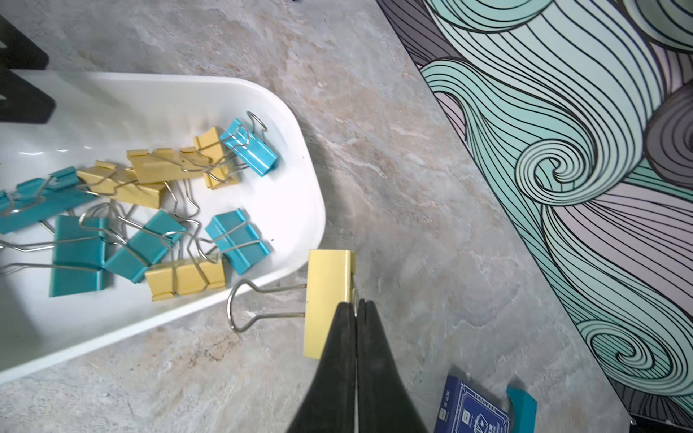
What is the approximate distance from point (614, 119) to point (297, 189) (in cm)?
41.6

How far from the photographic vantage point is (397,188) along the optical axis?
35.7 centimetres

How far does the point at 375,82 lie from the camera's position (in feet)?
1.358

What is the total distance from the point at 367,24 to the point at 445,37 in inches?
5.86

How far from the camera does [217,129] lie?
23.5 centimetres

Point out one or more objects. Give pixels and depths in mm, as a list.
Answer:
- storage box (300, 210): 232 mm
- pale yellow binder clip (325, 299): 108 mm
- bare table (412, 188): 370 mm

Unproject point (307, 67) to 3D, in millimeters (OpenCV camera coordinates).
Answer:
(-66, -201, 359)

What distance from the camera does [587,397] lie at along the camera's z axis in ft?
1.268

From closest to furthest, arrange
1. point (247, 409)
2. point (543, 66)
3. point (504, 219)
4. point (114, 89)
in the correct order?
point (114, 89), point (247, 409), point (543, 66), point (504, 219)

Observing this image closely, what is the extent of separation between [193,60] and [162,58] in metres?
0.030

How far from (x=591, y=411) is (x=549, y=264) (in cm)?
21.2

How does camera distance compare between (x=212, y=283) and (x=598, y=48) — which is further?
(x=598, y=48)

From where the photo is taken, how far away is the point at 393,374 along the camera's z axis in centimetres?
6.0

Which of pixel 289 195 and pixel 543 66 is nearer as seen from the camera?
pixel 289 195

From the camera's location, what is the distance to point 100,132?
0.191 meters

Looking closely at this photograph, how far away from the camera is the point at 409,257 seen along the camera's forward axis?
0.324 m

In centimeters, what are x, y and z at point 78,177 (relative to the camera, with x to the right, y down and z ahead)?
(-21.3, -2.6, 18.8)

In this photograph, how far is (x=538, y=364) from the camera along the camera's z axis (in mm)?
363
